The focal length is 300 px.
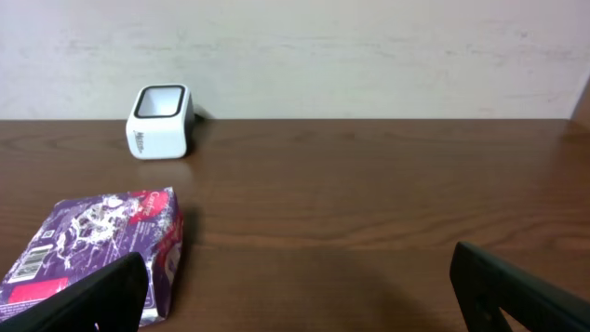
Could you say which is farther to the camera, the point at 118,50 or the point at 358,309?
the point at 118,50

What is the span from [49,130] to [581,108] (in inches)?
40.77

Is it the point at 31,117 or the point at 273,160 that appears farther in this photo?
the point at 31,117

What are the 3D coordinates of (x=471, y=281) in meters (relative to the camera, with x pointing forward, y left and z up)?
(0.085, -0.050, -0.032)

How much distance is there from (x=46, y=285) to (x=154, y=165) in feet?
0.877

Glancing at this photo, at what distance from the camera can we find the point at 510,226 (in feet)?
1.126

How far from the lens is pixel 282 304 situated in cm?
26.3

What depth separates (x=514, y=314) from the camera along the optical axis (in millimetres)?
70

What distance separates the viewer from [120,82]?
57.8cm

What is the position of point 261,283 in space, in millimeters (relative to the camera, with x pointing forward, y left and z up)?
(282, 31, -110)

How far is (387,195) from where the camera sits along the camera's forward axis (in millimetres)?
394

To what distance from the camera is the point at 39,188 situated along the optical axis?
1.356 ft

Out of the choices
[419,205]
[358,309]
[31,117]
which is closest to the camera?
[358,309]

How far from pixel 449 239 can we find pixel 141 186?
0.394 meters

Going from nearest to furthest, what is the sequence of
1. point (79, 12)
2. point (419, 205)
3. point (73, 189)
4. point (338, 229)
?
point (338, 229) < point (419, 205) < point (73, 189) < point (79, 12)

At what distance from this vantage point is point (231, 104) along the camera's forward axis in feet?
1.965

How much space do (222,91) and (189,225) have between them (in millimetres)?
319

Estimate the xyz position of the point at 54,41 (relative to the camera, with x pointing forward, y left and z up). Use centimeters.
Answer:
(54.1, 43.9, 22.8)

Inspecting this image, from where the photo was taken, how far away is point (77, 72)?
0.568 m

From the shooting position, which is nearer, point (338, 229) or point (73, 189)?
point (338, 229)

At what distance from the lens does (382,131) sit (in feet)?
1.845

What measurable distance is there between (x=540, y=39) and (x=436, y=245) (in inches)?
18.56

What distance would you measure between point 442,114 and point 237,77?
1.353 feet
